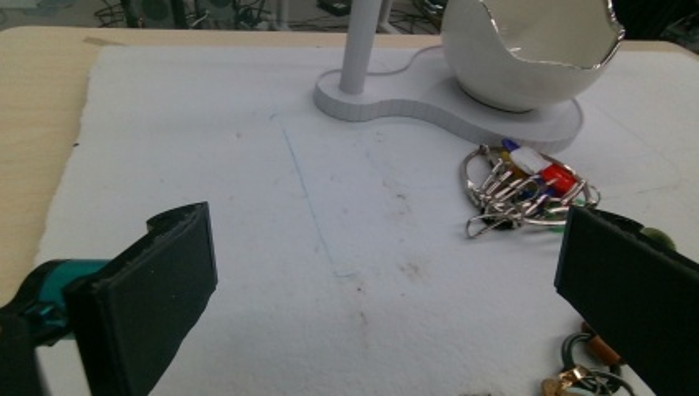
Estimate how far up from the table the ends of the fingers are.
I'd estimate 79 mm.

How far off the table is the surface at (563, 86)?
It's 55 mm up.

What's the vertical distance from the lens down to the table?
It's 164 mm up.

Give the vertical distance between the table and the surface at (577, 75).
Its height is 65 mm.

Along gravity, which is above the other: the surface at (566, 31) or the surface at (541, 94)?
It's the surface at (566, 31).

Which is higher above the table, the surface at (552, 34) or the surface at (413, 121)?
It's the surface at (552, 34).

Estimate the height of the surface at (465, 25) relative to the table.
Its height is 72 mm.

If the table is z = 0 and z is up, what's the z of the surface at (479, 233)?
It's 0 mm up.

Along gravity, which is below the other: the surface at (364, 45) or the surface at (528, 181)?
The surface at (528, 181) is lower.

